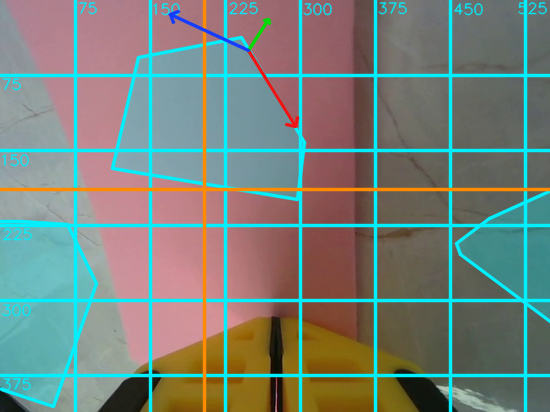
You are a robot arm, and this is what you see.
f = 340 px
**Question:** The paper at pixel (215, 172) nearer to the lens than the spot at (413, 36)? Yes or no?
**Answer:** No

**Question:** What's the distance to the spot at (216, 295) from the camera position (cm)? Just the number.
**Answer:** 10.3

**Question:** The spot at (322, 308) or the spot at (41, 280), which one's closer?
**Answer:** spot at (322, 308)

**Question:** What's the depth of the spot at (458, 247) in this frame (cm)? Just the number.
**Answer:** 6.3

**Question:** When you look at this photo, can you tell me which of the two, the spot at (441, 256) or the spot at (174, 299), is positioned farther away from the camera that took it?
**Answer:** spot at (174, 299)

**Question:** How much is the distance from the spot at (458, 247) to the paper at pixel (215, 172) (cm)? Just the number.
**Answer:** 5.6

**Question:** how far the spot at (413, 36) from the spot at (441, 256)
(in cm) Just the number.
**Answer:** 4.0

